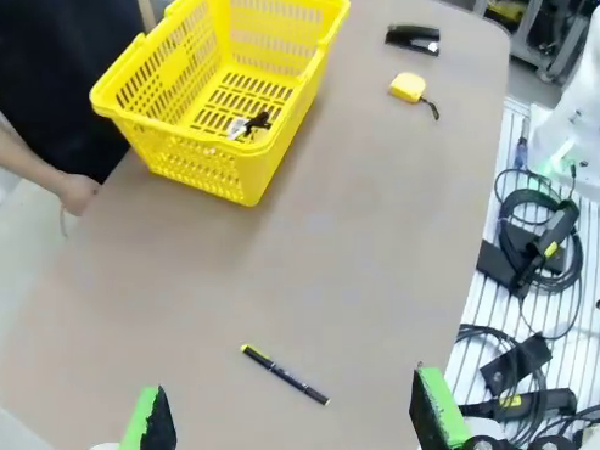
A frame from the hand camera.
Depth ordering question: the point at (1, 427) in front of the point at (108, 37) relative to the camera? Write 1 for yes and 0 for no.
0

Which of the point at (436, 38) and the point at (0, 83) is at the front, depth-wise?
point at (0, 83)

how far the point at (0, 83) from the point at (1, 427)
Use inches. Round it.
50

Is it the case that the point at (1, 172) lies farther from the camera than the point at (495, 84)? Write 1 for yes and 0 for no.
1

